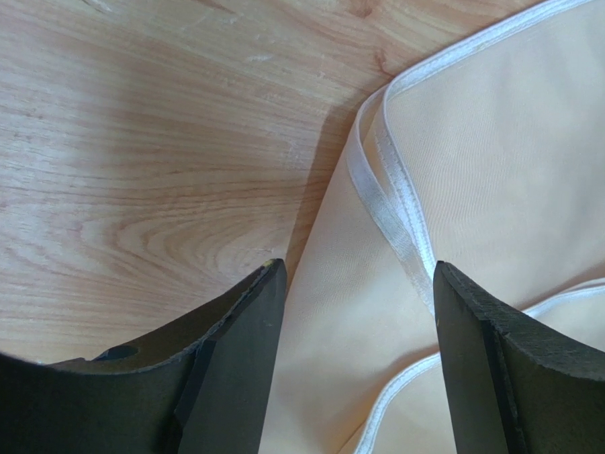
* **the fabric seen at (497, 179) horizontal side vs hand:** Right.
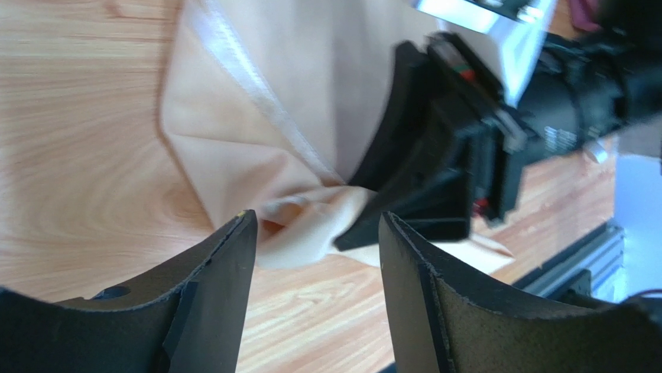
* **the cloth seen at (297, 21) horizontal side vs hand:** Left.
